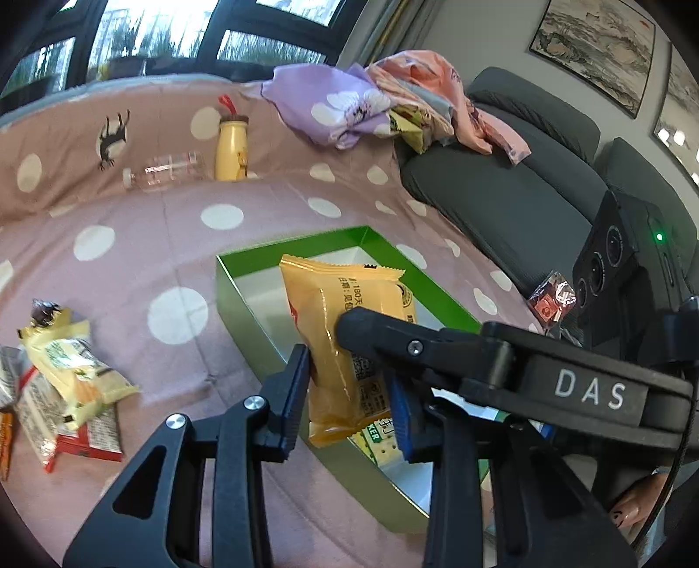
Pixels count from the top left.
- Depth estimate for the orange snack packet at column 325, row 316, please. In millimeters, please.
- 108 millimeters
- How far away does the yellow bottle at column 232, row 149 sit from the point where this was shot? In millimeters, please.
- 436 millimeters
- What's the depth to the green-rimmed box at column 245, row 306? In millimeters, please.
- 185 millimeters
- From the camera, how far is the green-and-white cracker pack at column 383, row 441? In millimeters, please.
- 193 millimeters
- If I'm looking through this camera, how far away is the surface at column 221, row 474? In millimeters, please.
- 45 millimeters
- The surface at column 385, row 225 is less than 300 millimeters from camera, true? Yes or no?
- no
